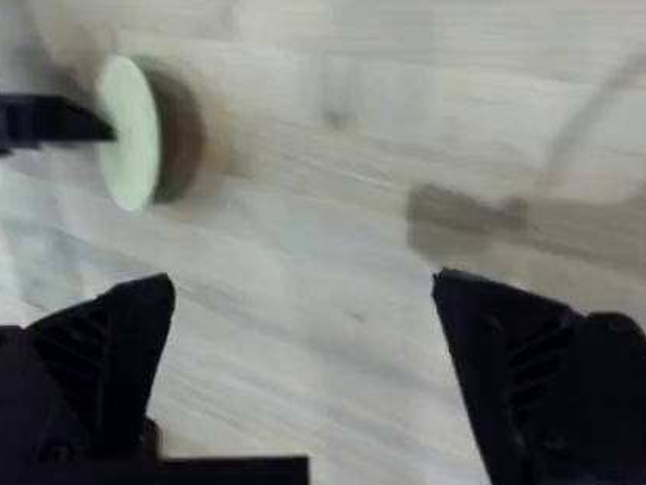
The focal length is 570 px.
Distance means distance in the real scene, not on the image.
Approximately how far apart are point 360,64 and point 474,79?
0.071m

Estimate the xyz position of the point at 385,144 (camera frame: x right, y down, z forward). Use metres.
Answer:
(0.038, -0.061, 0.356)

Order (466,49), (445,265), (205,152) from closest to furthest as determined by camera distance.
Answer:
(466,49), (445,265), (205,152)

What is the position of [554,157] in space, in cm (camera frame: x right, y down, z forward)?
(12.4, -4.6, 31.3)

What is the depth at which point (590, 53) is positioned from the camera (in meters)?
0.295

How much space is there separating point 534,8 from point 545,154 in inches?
2.98

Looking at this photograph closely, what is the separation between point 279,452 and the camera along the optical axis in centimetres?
45.2

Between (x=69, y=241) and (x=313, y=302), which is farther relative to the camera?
(x=69, y=241)

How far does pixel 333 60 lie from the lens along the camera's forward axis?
360 mm

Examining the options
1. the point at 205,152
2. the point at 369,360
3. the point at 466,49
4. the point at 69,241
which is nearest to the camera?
the point at 466,49

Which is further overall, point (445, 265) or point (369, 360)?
point (369, 360)

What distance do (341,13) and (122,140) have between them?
0.658 feet

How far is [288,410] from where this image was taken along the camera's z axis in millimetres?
438

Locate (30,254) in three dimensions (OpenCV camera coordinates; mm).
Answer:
(-291, 12, 558)

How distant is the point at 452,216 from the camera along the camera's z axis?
1.133 ft

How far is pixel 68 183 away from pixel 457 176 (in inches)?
13.84

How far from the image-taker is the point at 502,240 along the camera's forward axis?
0.334 meters

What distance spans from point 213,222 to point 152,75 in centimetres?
12.2

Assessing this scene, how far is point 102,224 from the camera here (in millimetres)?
497

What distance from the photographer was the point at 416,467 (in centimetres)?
39.2

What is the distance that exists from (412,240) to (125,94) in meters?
0.240

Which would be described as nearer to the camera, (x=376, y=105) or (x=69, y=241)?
(x=376, y=105)

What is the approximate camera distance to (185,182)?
440mm
